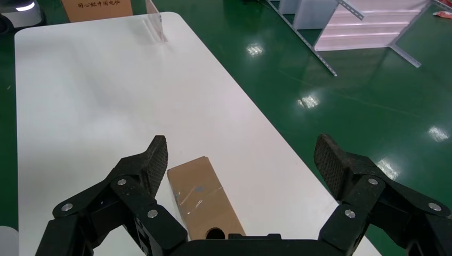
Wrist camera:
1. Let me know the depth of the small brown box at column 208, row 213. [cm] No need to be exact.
23 cm
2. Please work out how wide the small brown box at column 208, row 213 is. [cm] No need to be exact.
5 cm
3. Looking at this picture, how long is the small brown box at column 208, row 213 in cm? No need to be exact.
8 cm
